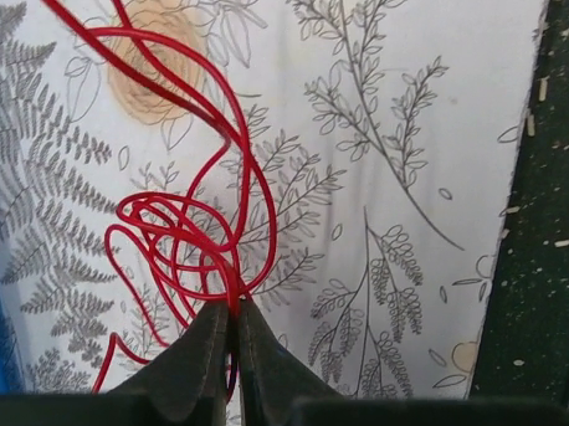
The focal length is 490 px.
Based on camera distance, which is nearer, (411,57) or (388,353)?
(411,57)

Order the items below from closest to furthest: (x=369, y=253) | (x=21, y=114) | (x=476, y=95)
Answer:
1. (x=476, y=95)
2. (x=369, y=253)
3. (x=21, y=114)

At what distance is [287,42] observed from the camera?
14.8cm

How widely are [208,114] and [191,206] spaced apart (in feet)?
0.107

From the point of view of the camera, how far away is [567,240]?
5.60 inches

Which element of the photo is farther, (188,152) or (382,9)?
(188,152)

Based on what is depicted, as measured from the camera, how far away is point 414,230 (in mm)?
146

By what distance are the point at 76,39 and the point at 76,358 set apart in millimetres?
139

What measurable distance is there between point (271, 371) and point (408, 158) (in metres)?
0.080

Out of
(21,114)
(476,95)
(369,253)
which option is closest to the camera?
(476,95)

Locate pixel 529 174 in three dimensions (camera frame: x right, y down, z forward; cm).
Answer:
(6.8, -1.0, 14.4)

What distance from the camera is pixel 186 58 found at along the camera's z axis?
0.527 ft

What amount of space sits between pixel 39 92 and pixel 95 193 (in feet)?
0.148

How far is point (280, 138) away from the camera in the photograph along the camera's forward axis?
15.5 centimetres

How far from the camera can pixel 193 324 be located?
113 millimetres

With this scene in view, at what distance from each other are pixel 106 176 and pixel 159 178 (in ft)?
0.083

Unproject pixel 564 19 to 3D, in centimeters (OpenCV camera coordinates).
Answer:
(7.0, -4.8, 13.2)

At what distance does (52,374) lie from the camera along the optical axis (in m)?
0.226

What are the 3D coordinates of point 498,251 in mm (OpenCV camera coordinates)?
(59, 11, 140)

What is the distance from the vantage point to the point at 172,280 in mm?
169

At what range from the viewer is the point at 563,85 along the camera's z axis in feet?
0.447

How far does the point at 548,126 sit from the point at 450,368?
0.075 metres

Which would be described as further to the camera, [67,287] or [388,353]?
[67,287]
